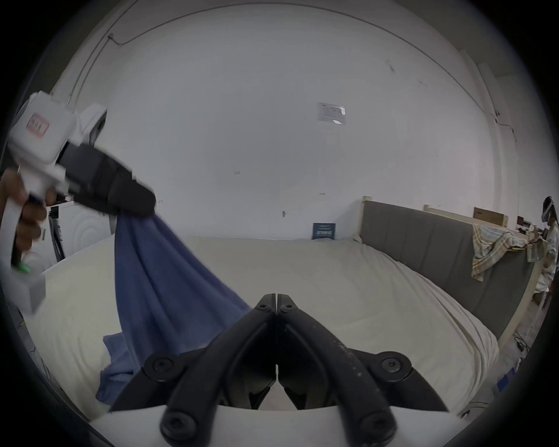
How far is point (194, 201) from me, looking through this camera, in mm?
1103 mm.

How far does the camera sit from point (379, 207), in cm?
I'd say 89.6 cm.

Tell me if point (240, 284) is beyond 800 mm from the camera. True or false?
False

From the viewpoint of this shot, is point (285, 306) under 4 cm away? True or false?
False

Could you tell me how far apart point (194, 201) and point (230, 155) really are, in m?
Best guess: 0.421 m.

